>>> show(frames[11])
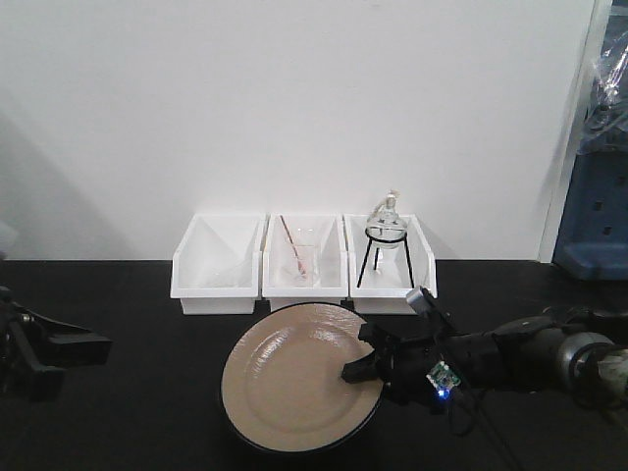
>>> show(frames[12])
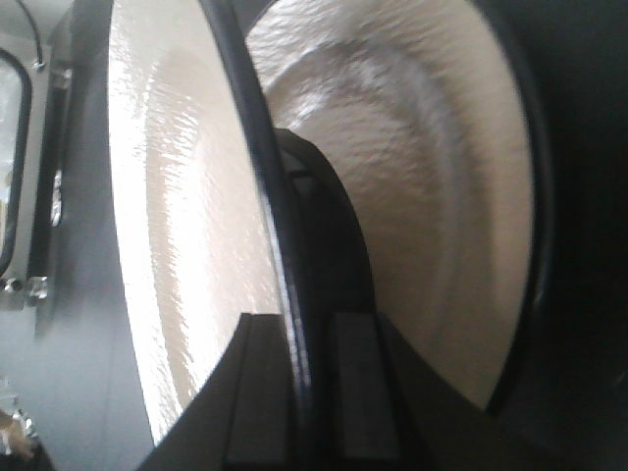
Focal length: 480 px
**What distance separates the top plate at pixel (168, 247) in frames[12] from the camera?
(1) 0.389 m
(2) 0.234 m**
2

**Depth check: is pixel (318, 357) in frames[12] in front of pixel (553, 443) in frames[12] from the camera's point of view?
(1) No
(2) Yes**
2

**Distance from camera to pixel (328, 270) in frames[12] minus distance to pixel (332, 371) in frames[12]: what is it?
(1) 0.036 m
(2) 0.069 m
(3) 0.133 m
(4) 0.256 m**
2

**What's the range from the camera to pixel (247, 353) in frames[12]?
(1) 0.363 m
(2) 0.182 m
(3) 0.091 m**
3

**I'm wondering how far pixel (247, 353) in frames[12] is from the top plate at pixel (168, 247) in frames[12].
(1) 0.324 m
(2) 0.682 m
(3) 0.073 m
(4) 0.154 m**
4

